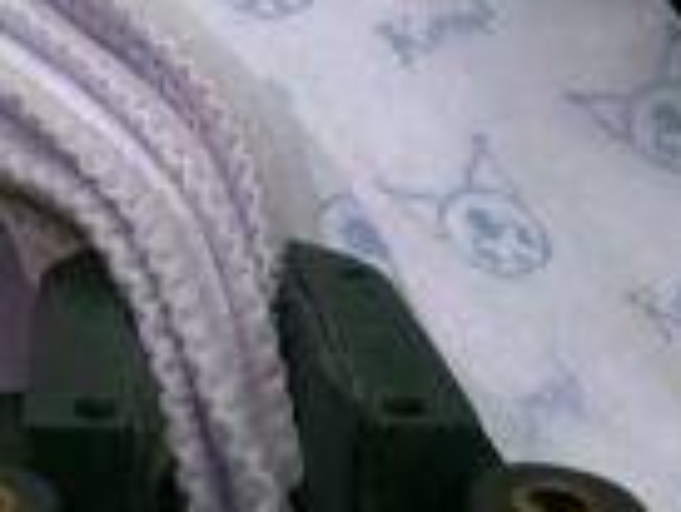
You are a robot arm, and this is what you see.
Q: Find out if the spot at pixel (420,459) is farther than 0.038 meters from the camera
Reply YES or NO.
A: YES
